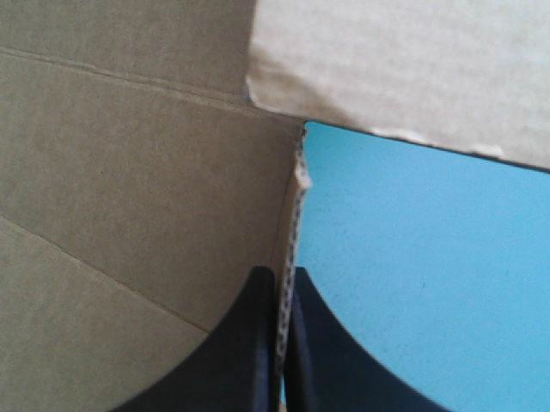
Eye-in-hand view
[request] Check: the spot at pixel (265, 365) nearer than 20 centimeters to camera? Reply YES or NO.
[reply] YES
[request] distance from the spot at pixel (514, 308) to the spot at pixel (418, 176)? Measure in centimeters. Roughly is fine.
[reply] 15 centimeters
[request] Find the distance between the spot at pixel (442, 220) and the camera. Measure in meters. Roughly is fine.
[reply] 0.43 meters
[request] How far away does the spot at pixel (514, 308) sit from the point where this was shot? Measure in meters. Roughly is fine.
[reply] 0.40 meters
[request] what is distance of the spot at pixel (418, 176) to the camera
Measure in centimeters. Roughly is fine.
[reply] 44 centimeters
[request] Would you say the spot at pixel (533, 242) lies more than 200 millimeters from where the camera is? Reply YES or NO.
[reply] YES
